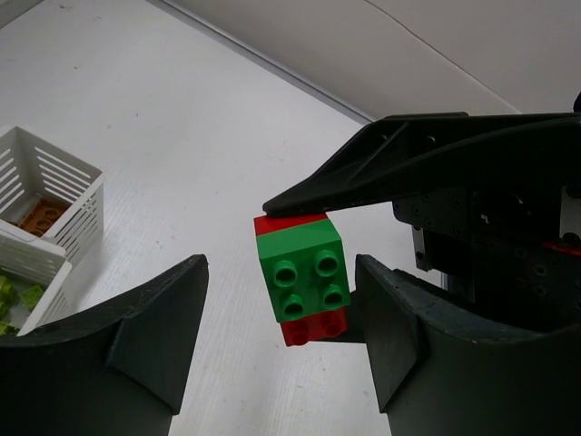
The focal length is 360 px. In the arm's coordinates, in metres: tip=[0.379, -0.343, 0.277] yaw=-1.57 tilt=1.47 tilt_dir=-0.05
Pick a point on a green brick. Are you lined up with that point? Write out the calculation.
Green brick: at (301, 258)
Going straight down, the gripper lands at: (279, 261)
Offset right in the picture ~ 0.002 m
Offset up in the picture ~ -0.006 m
Picture right, in the arm's axes = (cos(yaw), sin(yaw)) = (cos(-1.57), sin(-1.57)) = (0.001, -1.000)
Picture up, in the arm's axes = (-sin(yaw), cos(yaw)) = (1.000, 0.001)
Move = offset right * picture right + offset up * picture up = 0.002 * (0.001, -1.000) + (-0.006) * (1.000, 0.001) = (-0.006, -0.002) m
New position = tip + move = (0.379, -0.343) + (-0.006, -0.002) = (0.373, -0.345) m
Distance to move = sqrt((-0.006)**2 + (-0.002)**2) = 0.006 m
Lined up (within 0.02 m)? 0.006 < 0.02, so yes
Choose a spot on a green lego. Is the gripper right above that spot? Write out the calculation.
Green lego: at (31, 295)
Going straight down, the gripper lands at: (279, 261)
Offset right in the picture ~ -0.145 m
Offset up in the picture ~ 0.050 m (as if seen from straight overhead; perspective puts the point's pixel below the landing spot)
Picture right, in the arm's axes = (cos(yaw), sin(yaw)) = (cos(-1.57), sin(-1.57)) = (0.001, -1.000)
Picture up, in the arm's axes = (-sin(yaw), cos(yaw)) = (1.000, 0.001)
Move = offset right * picture right + offset up * picture up = -0.145 * (0.001, -1.000) + 0.050 * (1.000, 0.001) = (0.050, 0.145) m
New position = tip + move = (0.379, -0.343) + (0.050, 0.145) = (0.429, -0.198) m
Distance to move = sqrt(0.050**2 + 0.145**2) = 0.153 m
Lined up (within 0.02 m)? 0.153 >= 0.02, so no
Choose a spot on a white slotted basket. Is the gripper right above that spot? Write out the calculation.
White slotted basket: at (37, 172)
Going straight down, the gripper lands at: (279, 261)
Offset right in the picture ~ -0.168 m
Offset up in the picture ~ 0.152 m
Picture right, in the arm's axes = (cos(yaw), sin(yaw)) = (cos(-1.57), sin(-1.57)) = (0.001, -1.000)
Picture up, in the arm's axes = (-sin(yaw), cos(yaw)) = (1.000, 0.001)
Move = offset right * picture right + offset up * picture up = -0.168 * (0.001, -1.000) + 0.152 * (1.000, 0.001) = (0.152, 0.168) m
New position = tip + move = (0.379, -0.343) + (0.152, 0.168) = (0.531, -0.175) m
Distance to move = sqrt(0.152**2 + 0.168**2) = 0.227 m
Lined up (within 0.02 m)? 0.227 >= 0.02, so no
